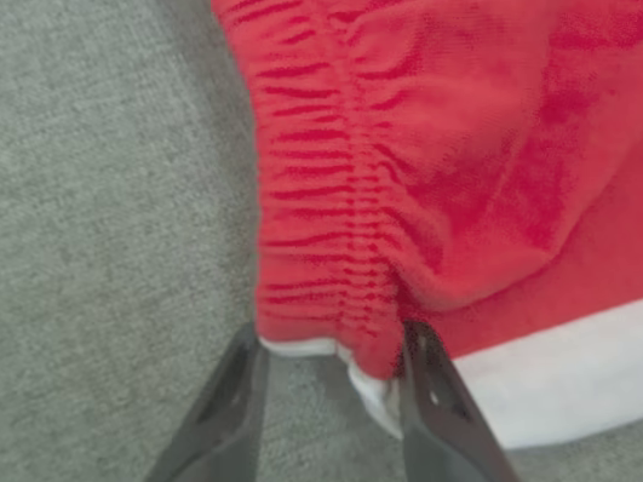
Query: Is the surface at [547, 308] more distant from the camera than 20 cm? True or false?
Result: False
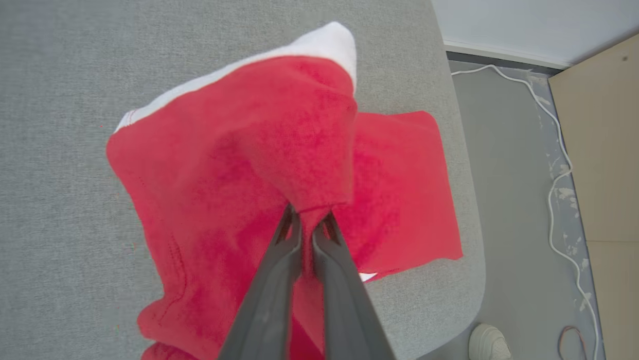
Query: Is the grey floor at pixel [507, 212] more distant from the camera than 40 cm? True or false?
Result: True
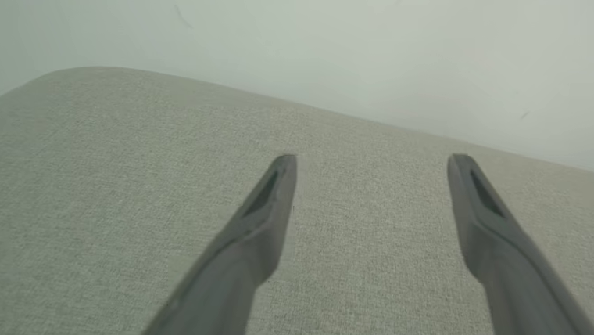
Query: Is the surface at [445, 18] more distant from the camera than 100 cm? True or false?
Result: False
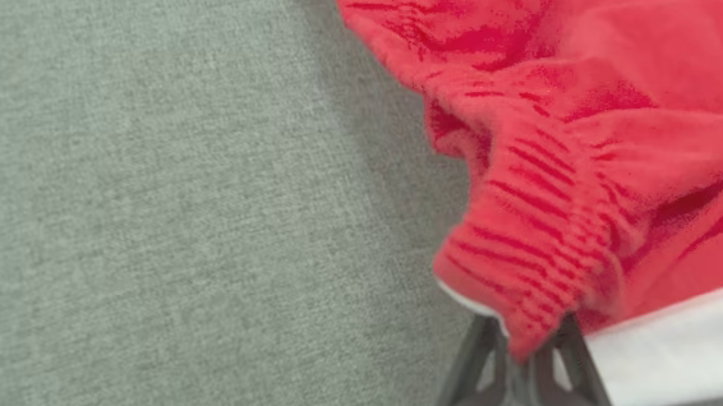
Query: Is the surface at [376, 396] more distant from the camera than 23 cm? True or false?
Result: False
